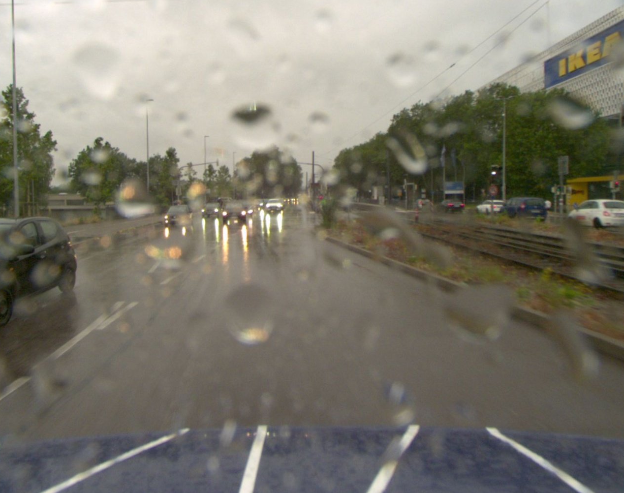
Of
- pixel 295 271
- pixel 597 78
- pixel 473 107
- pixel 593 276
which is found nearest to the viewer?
pixel 295 271

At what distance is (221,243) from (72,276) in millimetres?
9345

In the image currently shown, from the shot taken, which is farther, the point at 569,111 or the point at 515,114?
the point at 515,114

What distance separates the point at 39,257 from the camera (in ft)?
21.5

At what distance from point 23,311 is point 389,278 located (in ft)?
21.5

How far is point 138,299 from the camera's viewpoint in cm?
772

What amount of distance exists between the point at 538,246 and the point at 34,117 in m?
25.9

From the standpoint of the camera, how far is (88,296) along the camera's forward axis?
26.3 feet

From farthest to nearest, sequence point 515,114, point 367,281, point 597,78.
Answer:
point 597,78, point 515,114, point 367,281

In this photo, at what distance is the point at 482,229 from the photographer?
25.8 meters

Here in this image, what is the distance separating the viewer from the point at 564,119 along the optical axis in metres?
61.0

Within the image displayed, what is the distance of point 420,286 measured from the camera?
332 inches

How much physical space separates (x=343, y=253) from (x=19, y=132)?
2090cm

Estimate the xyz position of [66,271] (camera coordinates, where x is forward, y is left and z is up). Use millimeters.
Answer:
(7637, 4435, -441)

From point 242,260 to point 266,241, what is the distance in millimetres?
5060

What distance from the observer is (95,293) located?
825 cm

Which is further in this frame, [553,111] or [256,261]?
[553,111]

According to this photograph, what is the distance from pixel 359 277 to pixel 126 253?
8938mm

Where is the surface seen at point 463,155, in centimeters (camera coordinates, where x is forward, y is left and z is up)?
(7494, -2400, 1503)

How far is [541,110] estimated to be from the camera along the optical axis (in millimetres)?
61825

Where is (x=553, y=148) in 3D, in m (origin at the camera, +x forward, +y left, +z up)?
(60.68, -30.51, 12.85)

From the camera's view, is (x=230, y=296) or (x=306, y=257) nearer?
(x=230, y=296)

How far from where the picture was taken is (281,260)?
12.3 meters
